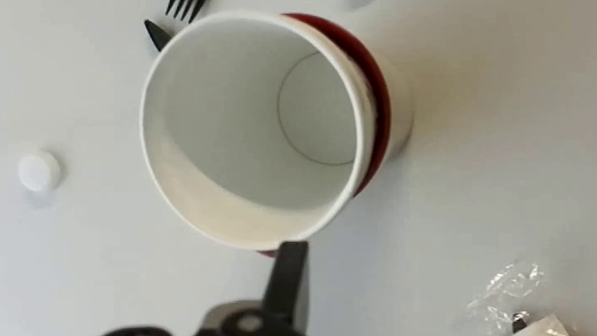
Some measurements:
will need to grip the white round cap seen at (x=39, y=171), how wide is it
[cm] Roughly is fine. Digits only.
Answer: 3
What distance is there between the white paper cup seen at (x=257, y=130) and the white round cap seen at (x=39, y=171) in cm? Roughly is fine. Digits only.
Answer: 21
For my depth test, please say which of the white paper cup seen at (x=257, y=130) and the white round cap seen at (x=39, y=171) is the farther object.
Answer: white round cap
